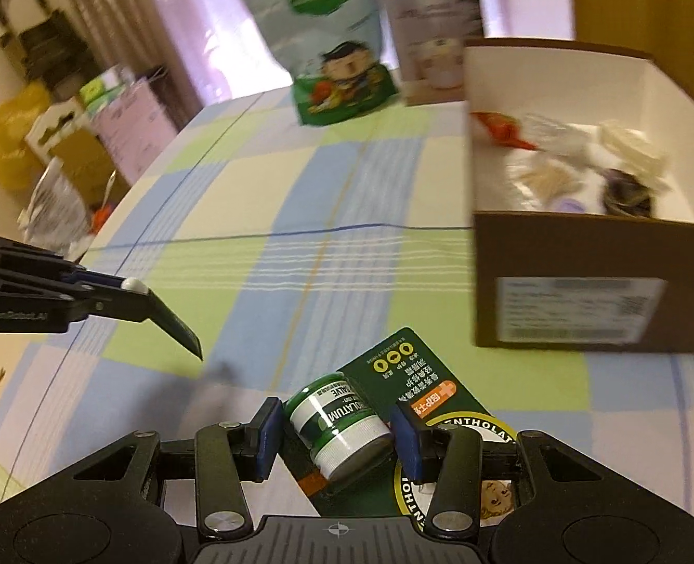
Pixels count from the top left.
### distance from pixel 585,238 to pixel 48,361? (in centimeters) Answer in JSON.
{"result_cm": 52.0}

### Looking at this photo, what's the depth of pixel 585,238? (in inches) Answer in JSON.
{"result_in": 6.2}

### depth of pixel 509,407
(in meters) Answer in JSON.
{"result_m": 0.215}

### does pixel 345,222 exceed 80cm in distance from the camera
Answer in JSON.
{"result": false}

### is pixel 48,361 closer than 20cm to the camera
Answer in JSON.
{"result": false}

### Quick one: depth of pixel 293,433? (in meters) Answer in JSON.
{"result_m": 0.128}

